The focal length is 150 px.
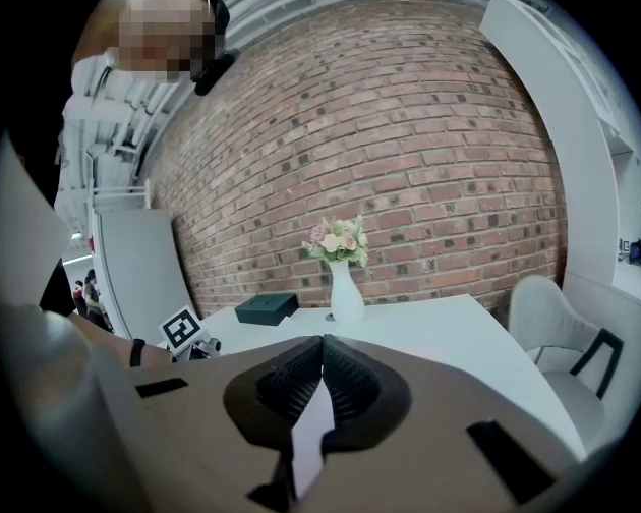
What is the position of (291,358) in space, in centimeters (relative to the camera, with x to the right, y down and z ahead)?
(-1.6, 5.5, 7.3)

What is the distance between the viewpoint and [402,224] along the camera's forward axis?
1.570 ft

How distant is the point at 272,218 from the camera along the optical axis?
641 millimetres

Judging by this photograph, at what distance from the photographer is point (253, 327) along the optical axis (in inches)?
22.28

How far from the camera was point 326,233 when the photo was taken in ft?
1.29

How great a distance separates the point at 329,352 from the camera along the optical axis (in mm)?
94

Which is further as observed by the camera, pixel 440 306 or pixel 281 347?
pixel 440 306

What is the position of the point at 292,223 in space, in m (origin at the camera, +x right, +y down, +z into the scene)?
(-0.114, -0.135, 0.613)

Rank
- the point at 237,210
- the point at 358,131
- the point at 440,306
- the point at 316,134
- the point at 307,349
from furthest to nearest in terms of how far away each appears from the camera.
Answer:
the point at 237,210, the point at 316,134, the point at 358,131, the point at 440,306, the point at 307,349

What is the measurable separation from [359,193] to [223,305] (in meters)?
1.04

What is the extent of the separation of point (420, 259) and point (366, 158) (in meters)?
0.40

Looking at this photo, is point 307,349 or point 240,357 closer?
point 240,357

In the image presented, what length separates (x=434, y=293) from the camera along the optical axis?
1.571 ft

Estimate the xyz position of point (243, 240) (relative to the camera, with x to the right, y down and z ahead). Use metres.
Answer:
(-0.384, -0.079, 0.722)

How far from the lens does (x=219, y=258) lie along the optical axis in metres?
0.82

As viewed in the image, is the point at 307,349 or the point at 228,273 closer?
the point at 307,349

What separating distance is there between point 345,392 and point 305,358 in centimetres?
3.2

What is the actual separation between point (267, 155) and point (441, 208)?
2.355ft

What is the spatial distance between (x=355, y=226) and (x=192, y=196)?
108.4 centimetres

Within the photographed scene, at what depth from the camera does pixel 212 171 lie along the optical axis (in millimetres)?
719

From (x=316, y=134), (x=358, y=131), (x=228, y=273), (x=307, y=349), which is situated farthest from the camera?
(x=228, y=273)

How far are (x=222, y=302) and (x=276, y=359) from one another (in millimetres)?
1075

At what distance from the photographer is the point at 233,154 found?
0.65 m
